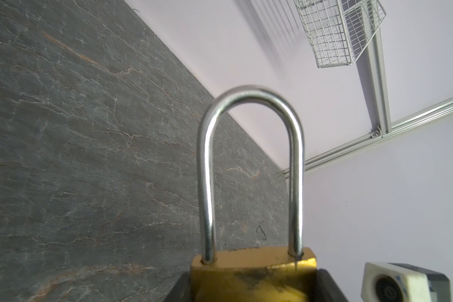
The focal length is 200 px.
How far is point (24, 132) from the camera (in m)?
0.184
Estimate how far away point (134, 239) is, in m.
0.233
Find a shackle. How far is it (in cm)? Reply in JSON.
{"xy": [245, 93], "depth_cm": 7.6}
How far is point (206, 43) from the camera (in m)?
0.451
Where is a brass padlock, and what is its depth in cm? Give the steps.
Position in the image: (253, 287)
Endpoints: (200, 217), (302, 217)
Span in the image = 302 - 200 = 102 px
Actual span ~ 4.4 cm
Depth = focal length * actual span / span in the image = 200 * 4.4 / 102 = 8.6 cm
